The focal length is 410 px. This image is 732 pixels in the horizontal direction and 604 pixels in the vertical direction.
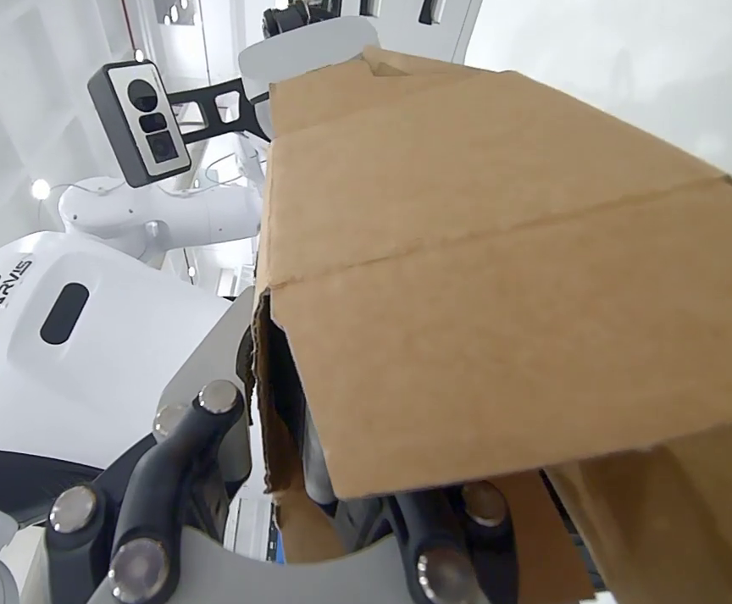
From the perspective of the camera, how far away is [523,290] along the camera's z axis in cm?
7.4

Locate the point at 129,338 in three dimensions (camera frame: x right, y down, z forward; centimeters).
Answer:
(-22.7, 3.6, 36.3)

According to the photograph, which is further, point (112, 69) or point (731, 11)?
point (731, 11)

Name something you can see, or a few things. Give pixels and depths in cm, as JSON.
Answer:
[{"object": "carton", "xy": [496, 285], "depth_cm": 7.5}]

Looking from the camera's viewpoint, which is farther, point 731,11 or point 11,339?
point 11,339

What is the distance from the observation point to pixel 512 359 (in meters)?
0.067

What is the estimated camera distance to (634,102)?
0.327 metres

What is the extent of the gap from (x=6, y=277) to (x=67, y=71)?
17.916ft

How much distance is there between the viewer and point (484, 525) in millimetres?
73

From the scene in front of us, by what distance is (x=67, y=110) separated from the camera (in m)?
4.082

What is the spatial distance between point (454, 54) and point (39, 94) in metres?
4.790

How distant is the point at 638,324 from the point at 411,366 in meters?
0.036

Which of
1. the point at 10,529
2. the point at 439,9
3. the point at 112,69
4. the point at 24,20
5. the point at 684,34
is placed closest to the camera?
the point at 112,69

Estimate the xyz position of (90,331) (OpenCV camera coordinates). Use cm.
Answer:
(-25.6, 2.9, 34.5)

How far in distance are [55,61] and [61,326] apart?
213.76 inches

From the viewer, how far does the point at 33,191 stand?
12.099 ft

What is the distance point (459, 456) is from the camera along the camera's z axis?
0.197 ft

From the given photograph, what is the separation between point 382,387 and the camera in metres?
0.067
